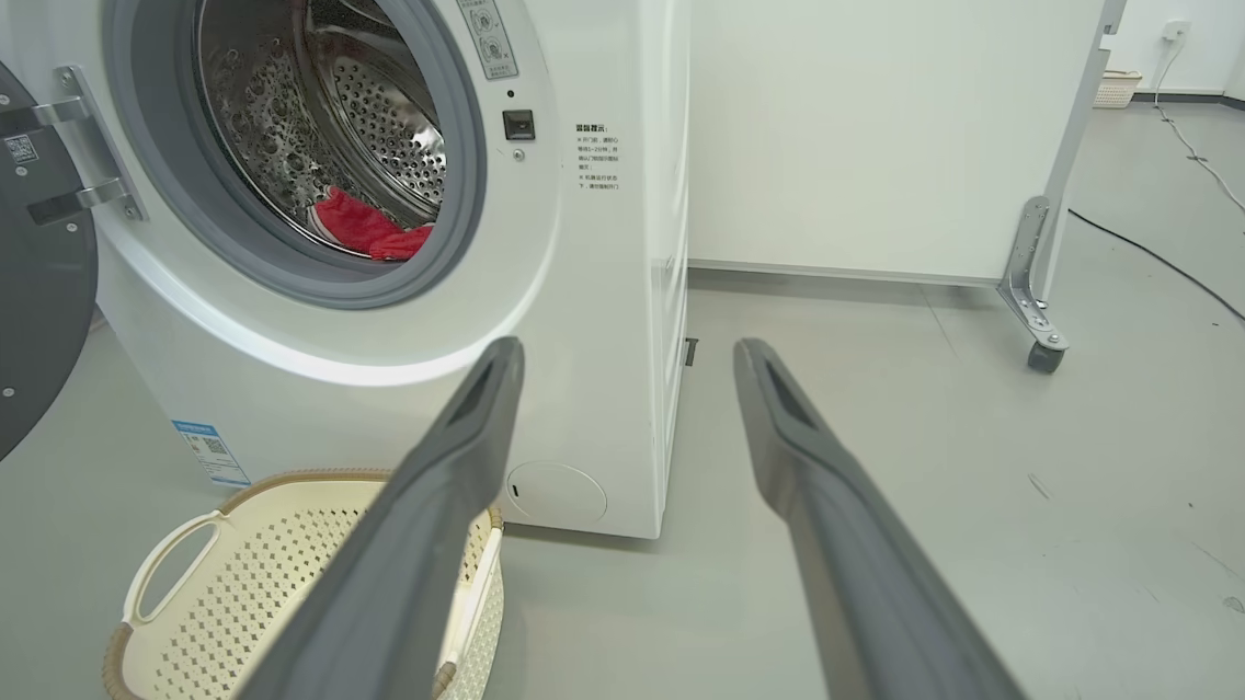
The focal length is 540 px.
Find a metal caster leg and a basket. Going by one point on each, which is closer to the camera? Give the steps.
Metal caster leg: at (1048, 351), depth ≈ 78.3 cm
Basket: at (185, 649), depth ≈ 43.3 cm
Depths: 43.3 < 78.3
Closer to the camera: basket
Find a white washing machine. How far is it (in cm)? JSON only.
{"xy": [482, 44], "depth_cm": 34.9}
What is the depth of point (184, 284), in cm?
51.0
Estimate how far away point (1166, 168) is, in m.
1.533
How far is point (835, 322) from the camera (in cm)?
95.4
